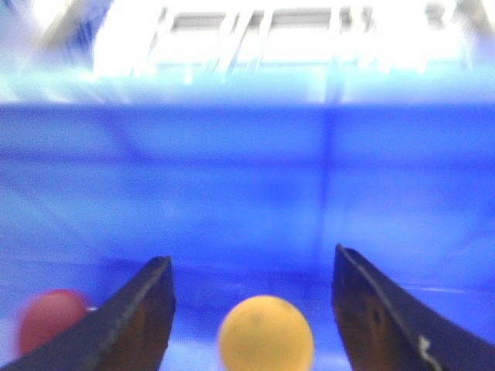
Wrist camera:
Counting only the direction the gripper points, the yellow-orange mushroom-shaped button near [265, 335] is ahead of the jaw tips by 3.0 centimeters.
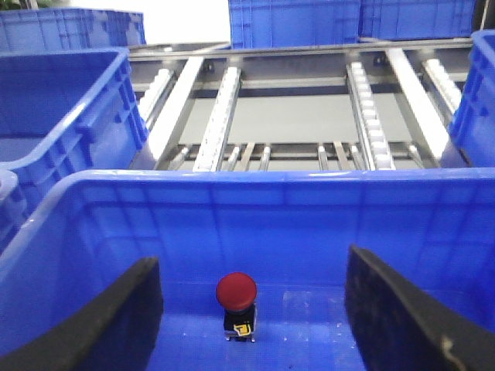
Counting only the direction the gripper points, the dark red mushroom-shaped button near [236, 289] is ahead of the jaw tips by 20.0 centimeters.
